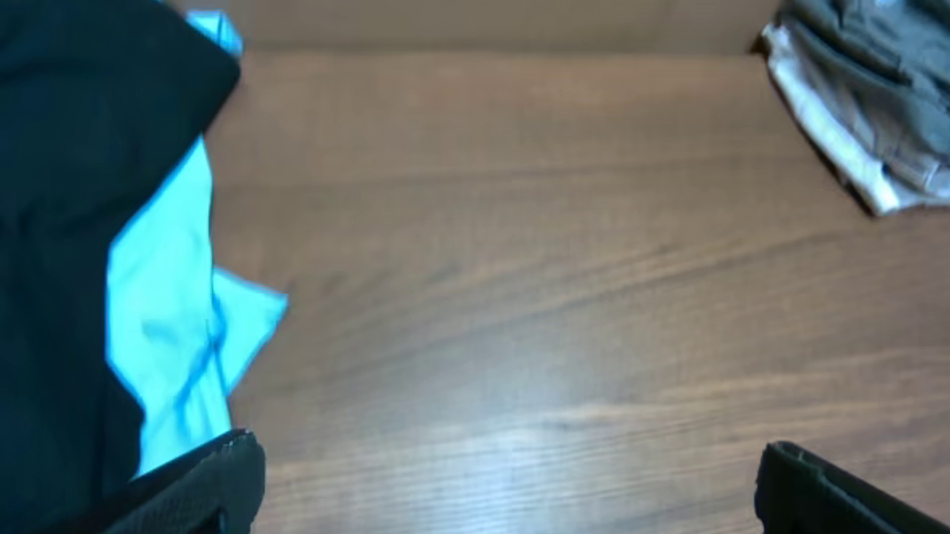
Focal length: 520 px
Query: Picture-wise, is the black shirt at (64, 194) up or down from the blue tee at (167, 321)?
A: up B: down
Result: A
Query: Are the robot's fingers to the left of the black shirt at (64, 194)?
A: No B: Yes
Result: A
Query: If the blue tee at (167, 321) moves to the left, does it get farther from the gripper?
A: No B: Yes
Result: B
